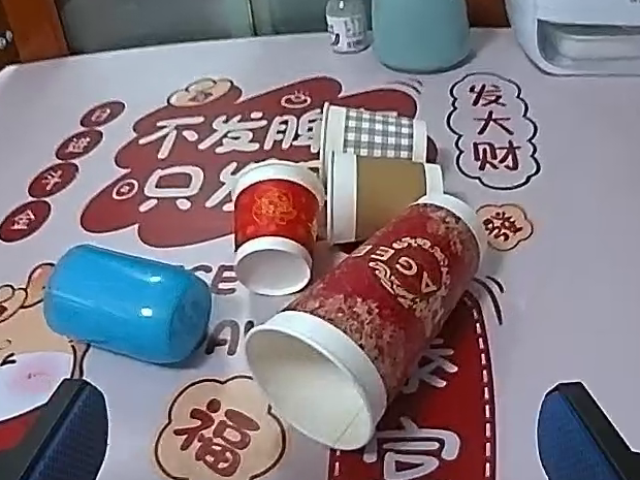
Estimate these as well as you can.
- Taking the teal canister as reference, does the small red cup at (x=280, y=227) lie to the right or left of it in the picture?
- left
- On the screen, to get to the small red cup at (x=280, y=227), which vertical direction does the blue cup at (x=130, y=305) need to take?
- up
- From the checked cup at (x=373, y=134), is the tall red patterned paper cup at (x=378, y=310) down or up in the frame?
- down
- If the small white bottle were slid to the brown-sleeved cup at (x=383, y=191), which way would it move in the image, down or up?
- down
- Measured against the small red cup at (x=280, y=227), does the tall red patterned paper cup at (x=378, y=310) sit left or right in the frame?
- right
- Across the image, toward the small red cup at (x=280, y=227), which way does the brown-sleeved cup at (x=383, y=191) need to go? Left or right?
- left
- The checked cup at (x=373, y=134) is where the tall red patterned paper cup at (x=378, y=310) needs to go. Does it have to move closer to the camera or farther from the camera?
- farther
